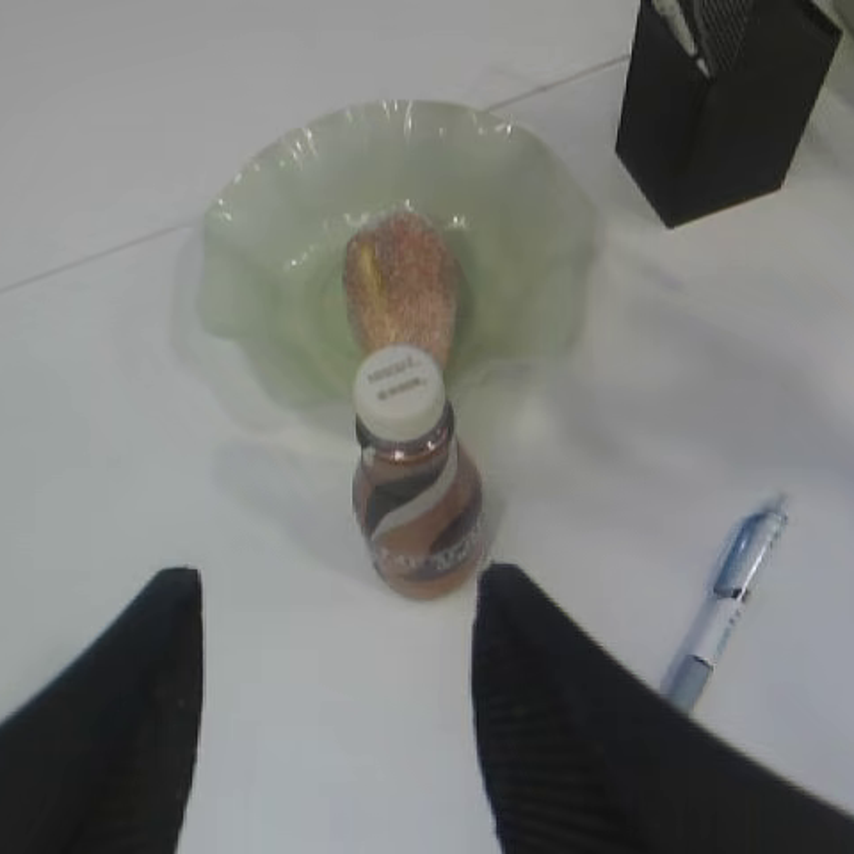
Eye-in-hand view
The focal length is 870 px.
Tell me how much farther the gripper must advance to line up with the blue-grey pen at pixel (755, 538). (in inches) 10.4 in forward.
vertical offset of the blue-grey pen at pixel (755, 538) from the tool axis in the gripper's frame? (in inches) Shift 5.4 in down.
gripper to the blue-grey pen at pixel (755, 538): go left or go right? I'm going with right.
